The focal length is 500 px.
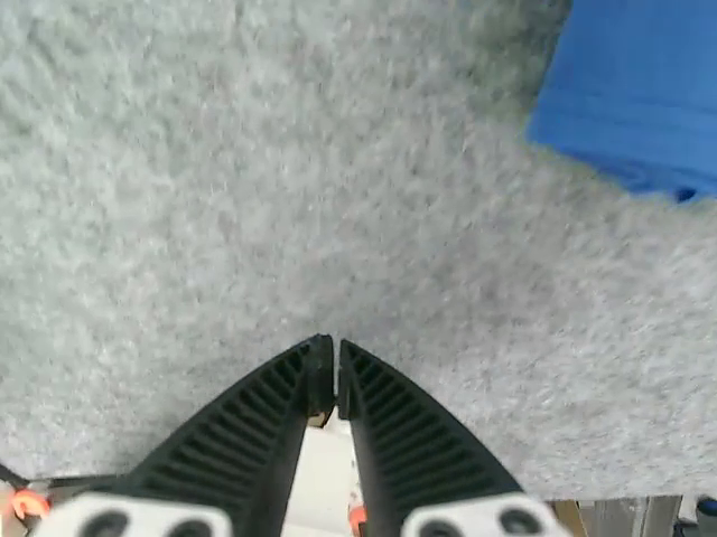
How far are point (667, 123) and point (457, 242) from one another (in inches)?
3.21

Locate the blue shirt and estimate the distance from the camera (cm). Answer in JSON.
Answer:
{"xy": [638, 90], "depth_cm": 14.1}

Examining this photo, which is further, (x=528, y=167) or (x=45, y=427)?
(x=45, y=427)

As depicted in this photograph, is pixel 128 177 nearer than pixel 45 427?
Yes

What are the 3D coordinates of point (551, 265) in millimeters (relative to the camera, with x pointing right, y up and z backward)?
(74, 1, -205)

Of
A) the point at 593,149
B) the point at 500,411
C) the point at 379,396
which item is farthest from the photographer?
the point at 500,411

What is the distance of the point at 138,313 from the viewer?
0.743 feet

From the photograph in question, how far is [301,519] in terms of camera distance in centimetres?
18.0

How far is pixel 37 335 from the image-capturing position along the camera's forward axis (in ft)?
0.772

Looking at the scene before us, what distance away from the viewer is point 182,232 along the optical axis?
0.205 m

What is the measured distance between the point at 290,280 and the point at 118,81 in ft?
0.315

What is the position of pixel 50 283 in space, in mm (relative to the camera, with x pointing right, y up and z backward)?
(-139, -6, -221)

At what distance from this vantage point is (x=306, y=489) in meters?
0.191

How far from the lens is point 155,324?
0.753ft

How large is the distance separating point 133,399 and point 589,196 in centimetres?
23.0

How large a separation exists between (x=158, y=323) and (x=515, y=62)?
18.2cm

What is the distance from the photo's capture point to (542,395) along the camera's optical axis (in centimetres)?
24.0

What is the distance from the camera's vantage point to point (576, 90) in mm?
145
